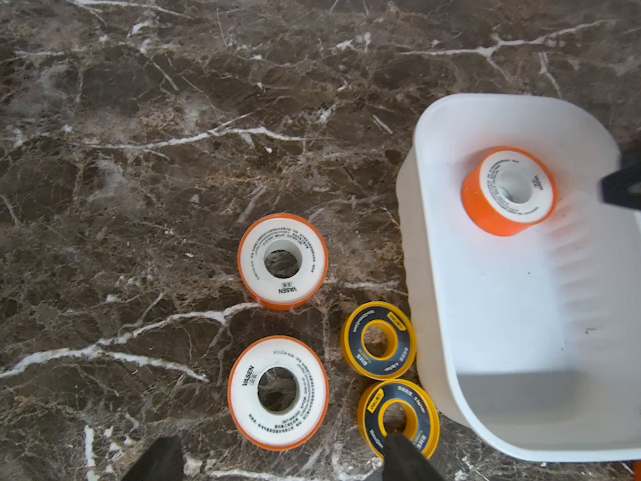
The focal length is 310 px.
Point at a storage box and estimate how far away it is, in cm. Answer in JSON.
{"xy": [430, 294], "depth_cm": 20.7}
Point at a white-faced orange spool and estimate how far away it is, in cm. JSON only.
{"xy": [277, 393], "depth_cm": 24.1}
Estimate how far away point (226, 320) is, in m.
0.253
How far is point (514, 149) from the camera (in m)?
0.282
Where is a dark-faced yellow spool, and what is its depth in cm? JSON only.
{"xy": [400, 417], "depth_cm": 24.1}
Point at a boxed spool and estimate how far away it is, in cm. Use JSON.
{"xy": [508, 190], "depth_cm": 27.4}
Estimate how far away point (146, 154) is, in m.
0.289
